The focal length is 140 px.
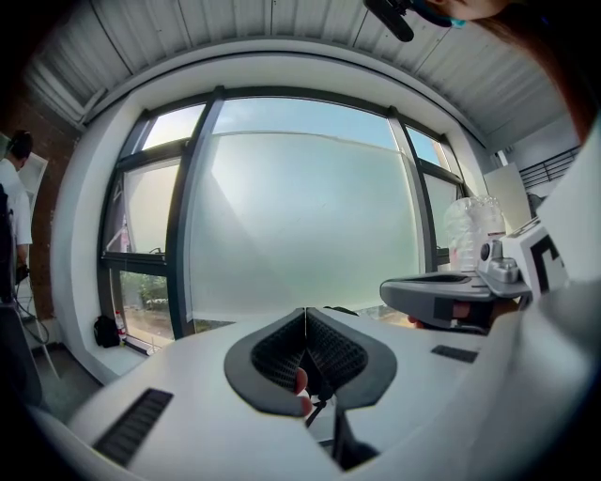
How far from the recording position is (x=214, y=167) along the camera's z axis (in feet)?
2.555

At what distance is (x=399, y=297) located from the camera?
10.9 cm

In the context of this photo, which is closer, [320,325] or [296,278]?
[320,325]

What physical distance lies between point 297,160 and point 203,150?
648 mm

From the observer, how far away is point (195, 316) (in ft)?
2.165

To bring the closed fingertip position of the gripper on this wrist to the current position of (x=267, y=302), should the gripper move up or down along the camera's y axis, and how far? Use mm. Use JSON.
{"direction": "down", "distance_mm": 306}

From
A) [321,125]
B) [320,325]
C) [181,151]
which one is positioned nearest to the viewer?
[320,325]

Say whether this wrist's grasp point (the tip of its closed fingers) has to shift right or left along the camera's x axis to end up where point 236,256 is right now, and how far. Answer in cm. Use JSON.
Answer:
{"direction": "left", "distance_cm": 37.1}

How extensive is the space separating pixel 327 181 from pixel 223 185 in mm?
644

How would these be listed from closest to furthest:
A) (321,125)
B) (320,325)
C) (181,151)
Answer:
(320,325) → (181,151) → (321,125)

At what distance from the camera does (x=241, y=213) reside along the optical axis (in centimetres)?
77.1

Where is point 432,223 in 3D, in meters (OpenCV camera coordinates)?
(0.959, -0.104, 0.816)

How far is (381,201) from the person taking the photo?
89.3 centimetres

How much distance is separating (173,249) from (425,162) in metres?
1.952

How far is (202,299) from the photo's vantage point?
26.94 inches

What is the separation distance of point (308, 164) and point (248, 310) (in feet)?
3.131

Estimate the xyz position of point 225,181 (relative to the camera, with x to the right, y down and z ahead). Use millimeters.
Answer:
(-467, -343, 779)

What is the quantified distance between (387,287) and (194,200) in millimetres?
1006

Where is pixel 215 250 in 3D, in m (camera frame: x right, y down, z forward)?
(-0.488, 0.074, 0.730)

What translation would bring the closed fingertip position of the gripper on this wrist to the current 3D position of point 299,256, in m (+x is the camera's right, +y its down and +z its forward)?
(-0.022, 0.051, 0.674)

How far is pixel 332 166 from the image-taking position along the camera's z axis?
87.5 cm

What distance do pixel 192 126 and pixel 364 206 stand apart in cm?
143.3

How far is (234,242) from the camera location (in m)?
0.748

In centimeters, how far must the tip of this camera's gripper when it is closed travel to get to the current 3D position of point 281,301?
71.1

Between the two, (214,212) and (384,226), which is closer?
(214,212)

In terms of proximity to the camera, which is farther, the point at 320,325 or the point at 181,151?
the point at 181,151

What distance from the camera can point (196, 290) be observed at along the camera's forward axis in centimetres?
68.5
